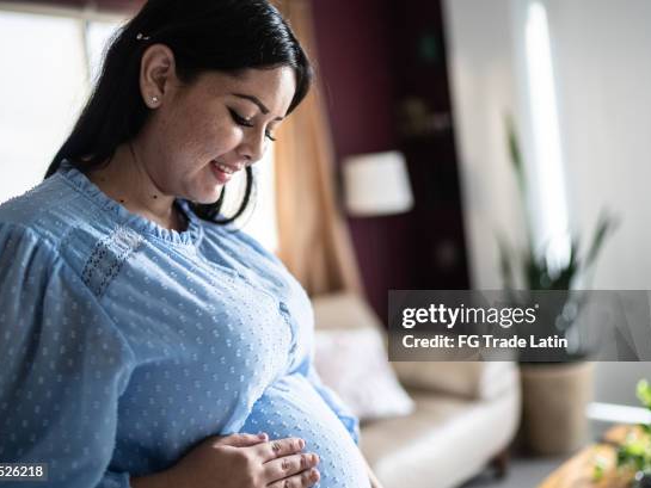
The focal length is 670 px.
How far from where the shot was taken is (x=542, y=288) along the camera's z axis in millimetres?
2785

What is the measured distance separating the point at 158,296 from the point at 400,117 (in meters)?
3.08

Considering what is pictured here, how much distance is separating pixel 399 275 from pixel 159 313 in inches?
121

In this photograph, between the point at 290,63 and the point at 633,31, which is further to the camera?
the point at 633,31

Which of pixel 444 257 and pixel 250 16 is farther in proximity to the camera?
pixel 444 257

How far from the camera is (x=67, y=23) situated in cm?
228

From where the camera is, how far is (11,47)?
213cm

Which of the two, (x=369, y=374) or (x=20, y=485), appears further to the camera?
(x=369, y=374)

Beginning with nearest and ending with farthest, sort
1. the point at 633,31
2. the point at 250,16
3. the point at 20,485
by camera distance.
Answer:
the point at 20,485 < the point at 250,16 < the point at 633,31

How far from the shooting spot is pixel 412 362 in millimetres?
2638

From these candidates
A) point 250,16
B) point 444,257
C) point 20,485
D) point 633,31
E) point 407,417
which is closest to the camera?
point 20,485

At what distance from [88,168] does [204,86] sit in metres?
0.17

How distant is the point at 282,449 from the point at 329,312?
1.93 meters

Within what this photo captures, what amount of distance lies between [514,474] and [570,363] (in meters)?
0.52

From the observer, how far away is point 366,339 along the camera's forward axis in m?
2.49

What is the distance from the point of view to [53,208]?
0.73 m

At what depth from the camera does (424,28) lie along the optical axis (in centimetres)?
352

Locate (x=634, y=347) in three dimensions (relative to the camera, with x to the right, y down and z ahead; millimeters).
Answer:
(839, 282, 1826)

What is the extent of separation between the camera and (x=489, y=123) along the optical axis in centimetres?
321

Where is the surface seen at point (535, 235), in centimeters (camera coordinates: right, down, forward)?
(98, -4, 315)

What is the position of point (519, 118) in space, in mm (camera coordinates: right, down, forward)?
(897, -581, 3117)

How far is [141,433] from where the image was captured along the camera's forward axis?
733 millimetres

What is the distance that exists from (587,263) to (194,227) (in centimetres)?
223
